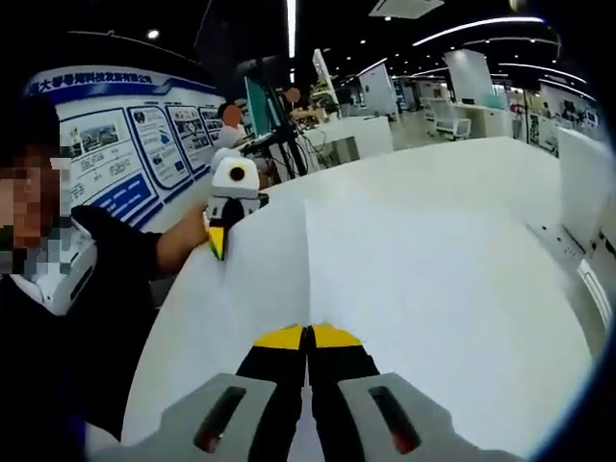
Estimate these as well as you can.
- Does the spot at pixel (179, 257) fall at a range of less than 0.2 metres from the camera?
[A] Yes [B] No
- B
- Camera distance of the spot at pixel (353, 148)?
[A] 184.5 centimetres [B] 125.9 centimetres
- A
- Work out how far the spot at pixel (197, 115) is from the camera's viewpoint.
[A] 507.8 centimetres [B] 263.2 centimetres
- B
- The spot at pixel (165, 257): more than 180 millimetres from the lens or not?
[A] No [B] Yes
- B
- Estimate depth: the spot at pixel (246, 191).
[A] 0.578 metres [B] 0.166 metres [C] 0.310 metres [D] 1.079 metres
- C
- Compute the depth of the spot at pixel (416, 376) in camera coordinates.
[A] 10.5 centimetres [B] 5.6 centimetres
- A
